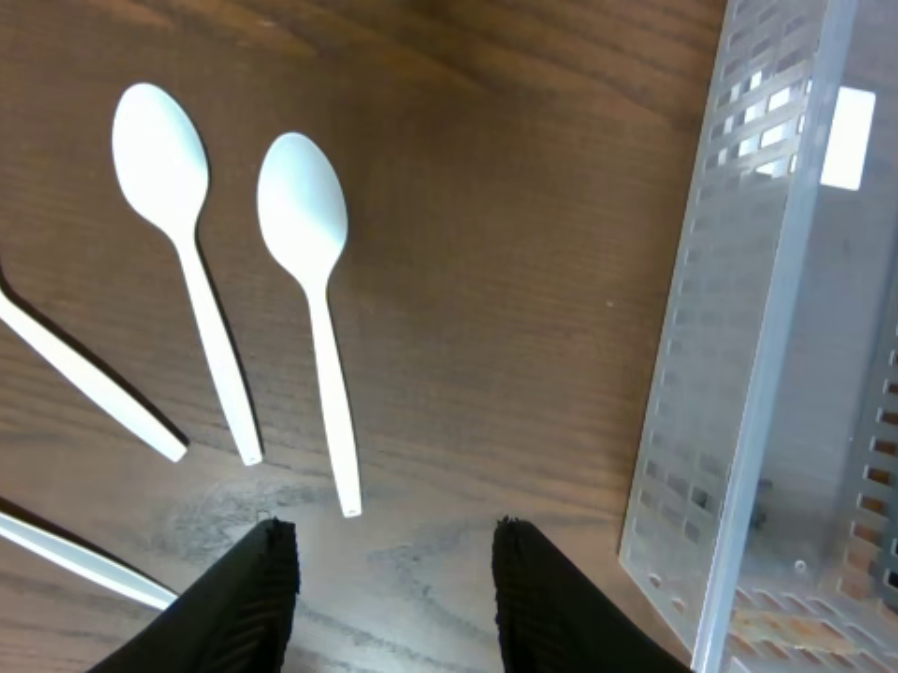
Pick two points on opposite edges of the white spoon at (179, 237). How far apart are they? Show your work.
True size: about 14.2 cm
Edges: (141, 85), (221, 404)
Size in the image = sqrt((221 - 141)^2 + (404 - 85)^2) = 329 px
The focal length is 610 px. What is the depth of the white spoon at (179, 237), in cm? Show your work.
Distance = focal length * true size / size in the image = 610 * 14.2 / 329 = 26.3 cm
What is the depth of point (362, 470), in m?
0.274
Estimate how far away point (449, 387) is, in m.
0.275
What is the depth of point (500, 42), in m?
0.269
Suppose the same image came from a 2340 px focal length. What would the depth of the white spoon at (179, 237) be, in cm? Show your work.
Distance = focal length * true size / size in the image = 2340 * 14.2 / 329 = 101.0 cm
